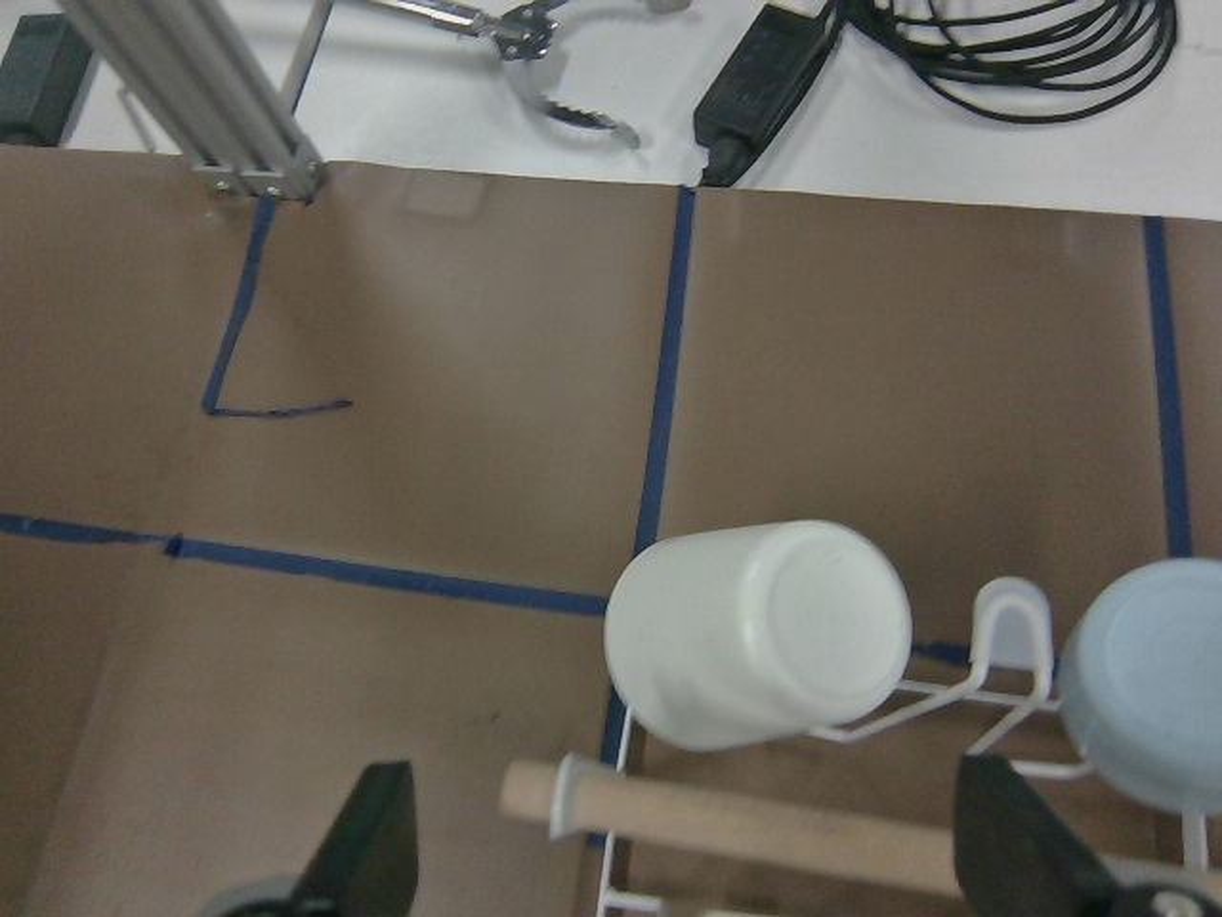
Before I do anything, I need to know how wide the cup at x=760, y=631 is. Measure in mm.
62 millimetres.
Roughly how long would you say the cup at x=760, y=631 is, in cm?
10.0 centimetres.
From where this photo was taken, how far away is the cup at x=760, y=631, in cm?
24.8 centimetres.
